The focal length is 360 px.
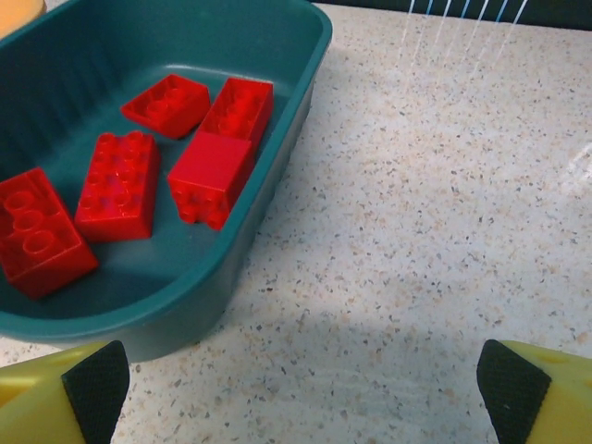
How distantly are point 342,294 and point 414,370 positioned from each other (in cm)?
4.7

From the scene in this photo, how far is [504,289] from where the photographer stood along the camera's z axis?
0.607 feet

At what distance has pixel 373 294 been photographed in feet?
0.592

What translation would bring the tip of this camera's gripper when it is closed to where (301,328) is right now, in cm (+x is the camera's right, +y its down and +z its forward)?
(0.0, 1.3, 7.5)

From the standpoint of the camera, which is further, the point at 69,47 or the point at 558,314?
the point at 69,47

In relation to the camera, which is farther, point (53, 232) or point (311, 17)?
point (311, 17)

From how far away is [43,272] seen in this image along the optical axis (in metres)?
0.157

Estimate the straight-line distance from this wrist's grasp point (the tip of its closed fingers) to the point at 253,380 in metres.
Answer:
0.071

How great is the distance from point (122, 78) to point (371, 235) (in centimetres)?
22.0

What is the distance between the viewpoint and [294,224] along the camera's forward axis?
0.674 feet

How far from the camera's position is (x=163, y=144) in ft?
0.785

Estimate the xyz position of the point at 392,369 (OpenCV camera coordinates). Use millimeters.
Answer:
(42, 63, 159)

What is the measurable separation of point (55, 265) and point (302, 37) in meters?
0.200

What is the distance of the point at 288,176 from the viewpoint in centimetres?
22.8

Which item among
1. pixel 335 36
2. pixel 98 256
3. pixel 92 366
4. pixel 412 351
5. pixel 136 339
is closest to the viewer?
pixel 92 366

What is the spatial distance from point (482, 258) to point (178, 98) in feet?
0.687

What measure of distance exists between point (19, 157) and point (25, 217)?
4.9 cm

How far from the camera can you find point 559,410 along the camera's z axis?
66 millimetres

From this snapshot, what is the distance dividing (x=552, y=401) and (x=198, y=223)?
0.561 feet

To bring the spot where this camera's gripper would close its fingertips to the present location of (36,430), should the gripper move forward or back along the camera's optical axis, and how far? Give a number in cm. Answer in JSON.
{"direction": "back", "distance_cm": 3.0}

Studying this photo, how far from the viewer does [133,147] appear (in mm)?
204

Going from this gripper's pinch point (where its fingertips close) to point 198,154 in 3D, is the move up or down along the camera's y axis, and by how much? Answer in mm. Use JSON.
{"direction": "up", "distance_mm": 71}

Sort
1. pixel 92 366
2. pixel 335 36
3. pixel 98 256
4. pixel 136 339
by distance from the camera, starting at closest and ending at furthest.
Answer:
pixel 92 366
pixel 136 339
pixel 98 256
pixel 335 36

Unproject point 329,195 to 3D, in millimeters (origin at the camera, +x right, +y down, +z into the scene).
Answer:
(20, -18, 219)

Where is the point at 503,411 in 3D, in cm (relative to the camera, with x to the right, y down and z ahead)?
(4.8, 4.3, 8.3)

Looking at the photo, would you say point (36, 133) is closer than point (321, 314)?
No

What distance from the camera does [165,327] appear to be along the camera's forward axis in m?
0.123
